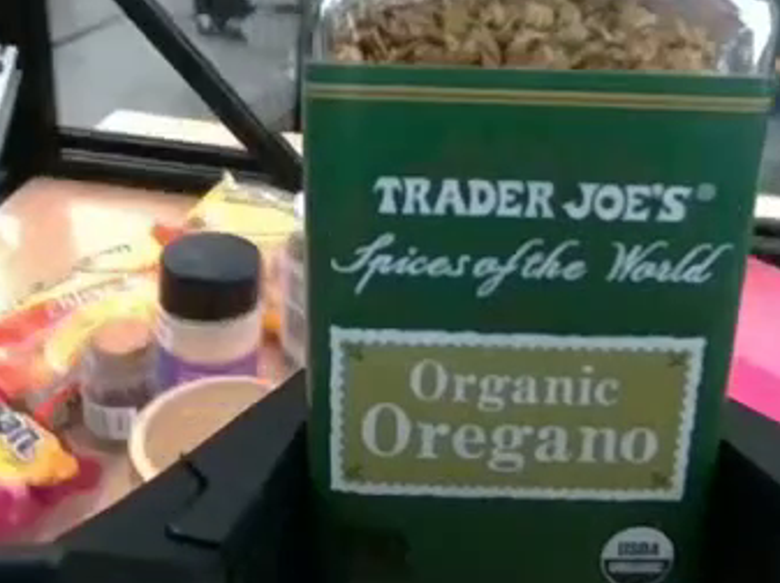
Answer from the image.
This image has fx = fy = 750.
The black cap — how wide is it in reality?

4.2 centimetres.

